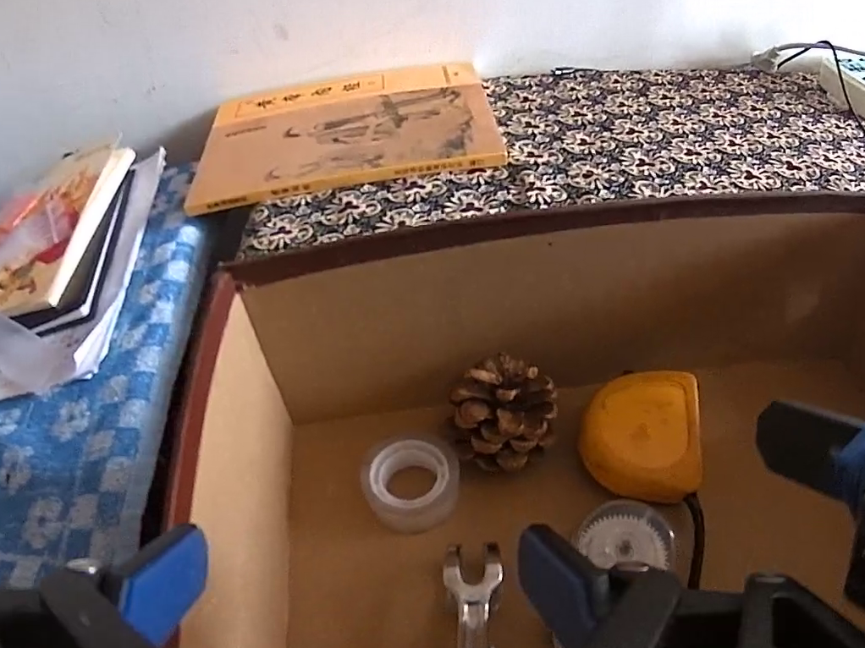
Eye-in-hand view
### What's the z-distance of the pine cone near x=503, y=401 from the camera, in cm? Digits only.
26.6

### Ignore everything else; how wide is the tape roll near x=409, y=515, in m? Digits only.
0.041

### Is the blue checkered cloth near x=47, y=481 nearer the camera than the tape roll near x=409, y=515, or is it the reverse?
tape roll

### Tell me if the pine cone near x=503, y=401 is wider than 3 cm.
Yes.

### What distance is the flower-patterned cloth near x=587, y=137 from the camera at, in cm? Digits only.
45.6

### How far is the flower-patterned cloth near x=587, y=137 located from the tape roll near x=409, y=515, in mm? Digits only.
351

